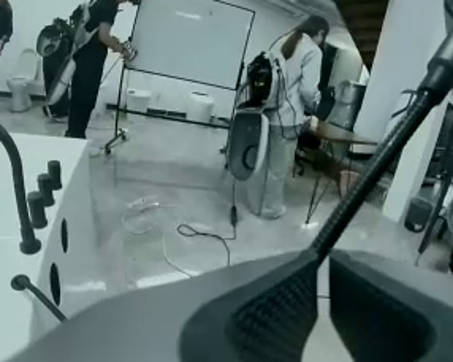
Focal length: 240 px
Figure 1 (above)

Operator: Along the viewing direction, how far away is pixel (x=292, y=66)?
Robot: approx. 1.27 m
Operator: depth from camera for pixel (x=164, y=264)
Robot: approx. 1.33 m
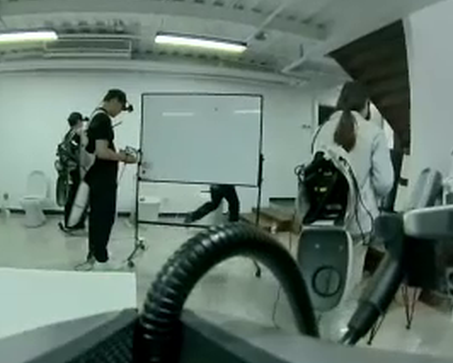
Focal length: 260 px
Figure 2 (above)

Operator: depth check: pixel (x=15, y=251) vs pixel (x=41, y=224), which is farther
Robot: pixel (x=41, y=224)
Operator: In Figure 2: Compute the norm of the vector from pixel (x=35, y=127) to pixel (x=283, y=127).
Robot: approx. 4.26 m
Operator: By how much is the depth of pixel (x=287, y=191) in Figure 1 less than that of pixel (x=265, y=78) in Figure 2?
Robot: 1.90 m
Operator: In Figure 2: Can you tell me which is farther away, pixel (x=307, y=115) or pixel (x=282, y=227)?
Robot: pixel (x=307, y=115)
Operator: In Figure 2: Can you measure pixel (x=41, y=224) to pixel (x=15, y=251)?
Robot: approx. 1.01 m
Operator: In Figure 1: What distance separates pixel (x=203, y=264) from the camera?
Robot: approx. 1.35 m
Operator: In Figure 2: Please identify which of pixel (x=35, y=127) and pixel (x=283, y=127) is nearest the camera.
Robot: pixel (x=35, y=127)
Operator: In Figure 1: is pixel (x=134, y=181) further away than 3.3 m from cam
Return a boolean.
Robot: false
